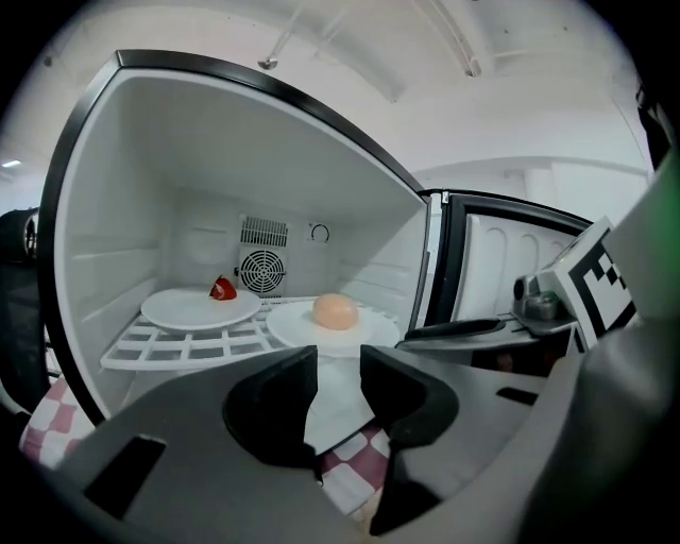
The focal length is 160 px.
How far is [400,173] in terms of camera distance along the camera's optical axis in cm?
17.3

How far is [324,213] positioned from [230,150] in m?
0.207

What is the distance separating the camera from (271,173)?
168 mm

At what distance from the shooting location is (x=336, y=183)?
0.191 metres

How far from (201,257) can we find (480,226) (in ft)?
1.425

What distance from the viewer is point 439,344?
0.327 ft

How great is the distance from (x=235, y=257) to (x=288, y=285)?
117 millimetres

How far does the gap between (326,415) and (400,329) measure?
0.215 m

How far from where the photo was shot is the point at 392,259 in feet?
0.893

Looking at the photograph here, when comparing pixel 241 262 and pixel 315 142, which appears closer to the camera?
pixel 315 142

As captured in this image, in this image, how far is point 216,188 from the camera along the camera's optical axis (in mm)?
195

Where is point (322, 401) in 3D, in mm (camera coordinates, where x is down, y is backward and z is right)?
(269, -276, -35)

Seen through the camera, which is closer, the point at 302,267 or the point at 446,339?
the point at 446,339

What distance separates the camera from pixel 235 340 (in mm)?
126

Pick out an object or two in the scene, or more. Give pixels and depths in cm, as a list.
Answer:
- egg (336, 310): 17.4 cm

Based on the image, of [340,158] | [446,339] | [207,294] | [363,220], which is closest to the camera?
[446,339]

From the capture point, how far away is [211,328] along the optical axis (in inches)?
4.95

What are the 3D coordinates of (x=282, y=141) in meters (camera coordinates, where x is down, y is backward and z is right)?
(-0.114, -0.115, -0.051)
